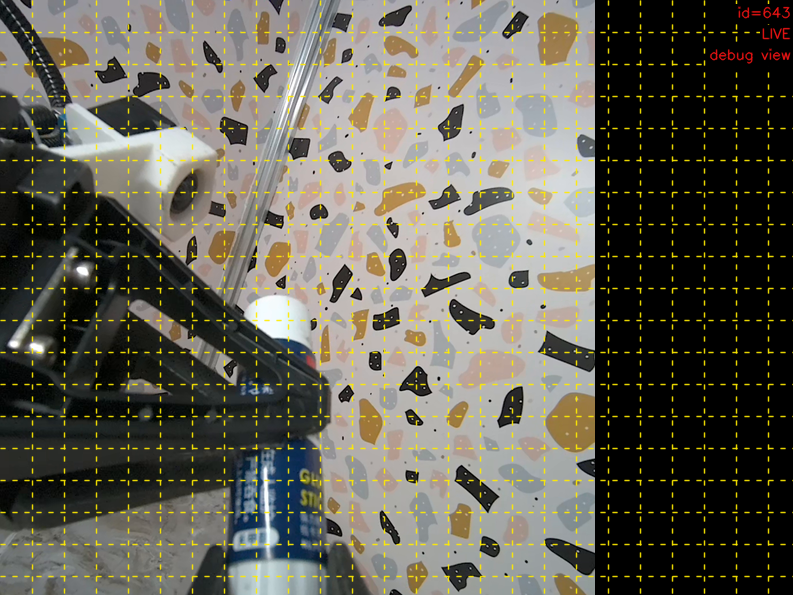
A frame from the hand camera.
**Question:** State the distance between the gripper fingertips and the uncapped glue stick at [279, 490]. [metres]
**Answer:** Approximately 0.017 m

